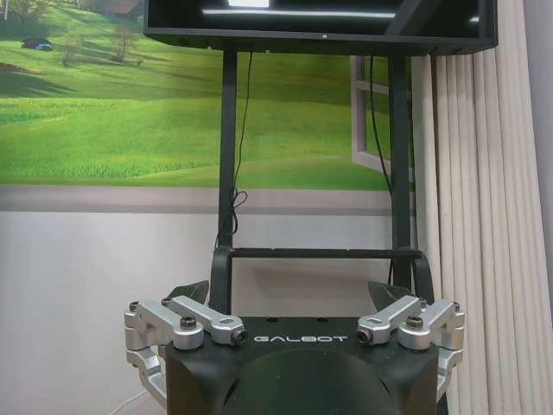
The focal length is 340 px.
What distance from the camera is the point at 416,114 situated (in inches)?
42.69

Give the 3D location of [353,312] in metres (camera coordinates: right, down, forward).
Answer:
(0.266, 0.335, 1.106)

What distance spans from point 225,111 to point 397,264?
678 mm

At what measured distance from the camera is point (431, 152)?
102.3 centimetres

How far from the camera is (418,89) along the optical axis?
3.527ft

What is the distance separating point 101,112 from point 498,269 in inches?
52.15

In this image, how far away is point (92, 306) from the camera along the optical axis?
104.4cm

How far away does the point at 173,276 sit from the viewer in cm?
106.9

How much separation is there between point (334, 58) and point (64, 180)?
98.0cm

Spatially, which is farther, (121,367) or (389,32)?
(121,367)

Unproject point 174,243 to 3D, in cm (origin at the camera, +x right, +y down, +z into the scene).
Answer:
(-31.2, 10.5, 107.7)

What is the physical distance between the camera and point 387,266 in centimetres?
112.5

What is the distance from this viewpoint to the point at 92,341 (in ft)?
3.400

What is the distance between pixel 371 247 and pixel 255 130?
0.548 m

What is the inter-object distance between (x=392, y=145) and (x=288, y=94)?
1.267 feet

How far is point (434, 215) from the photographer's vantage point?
1.003 m

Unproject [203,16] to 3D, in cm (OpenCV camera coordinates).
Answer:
(-18.3, -51.4, 89.3)

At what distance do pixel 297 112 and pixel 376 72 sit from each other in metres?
0.318

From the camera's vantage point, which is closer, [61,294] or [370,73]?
[61,294]

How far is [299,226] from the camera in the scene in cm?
111.2
